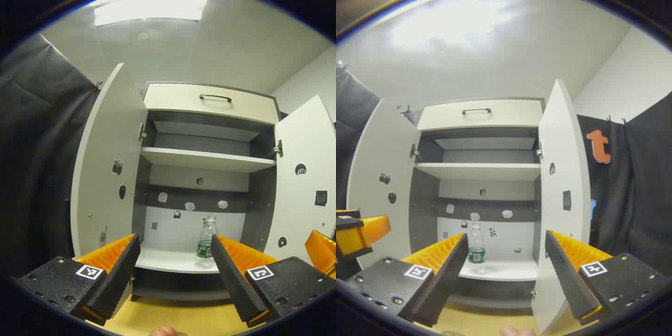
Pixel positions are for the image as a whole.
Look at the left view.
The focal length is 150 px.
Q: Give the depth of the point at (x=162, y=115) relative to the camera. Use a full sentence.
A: From the lens, the point at (x=162, y=115) is about 52.5 cm away.
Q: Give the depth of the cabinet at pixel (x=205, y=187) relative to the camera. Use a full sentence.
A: From the lens, the cabinet at pixel (x=205, y=187) is about 67.2 cm away.
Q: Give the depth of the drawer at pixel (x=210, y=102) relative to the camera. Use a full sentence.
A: From the lens, the drawer at pixel (x=210, y=102) is about 47.2 cm away.
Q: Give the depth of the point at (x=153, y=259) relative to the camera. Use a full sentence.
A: From the lens, the point at (x=153, y=259) is about 46.5 cm away.
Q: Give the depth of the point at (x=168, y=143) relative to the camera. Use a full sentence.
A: From the lens, the point at (x=168, y=143) is about 73.0 cm away.
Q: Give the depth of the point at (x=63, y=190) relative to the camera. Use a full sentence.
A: From the lens, the point at (x=63, y=190) is about 63.4 cm away.
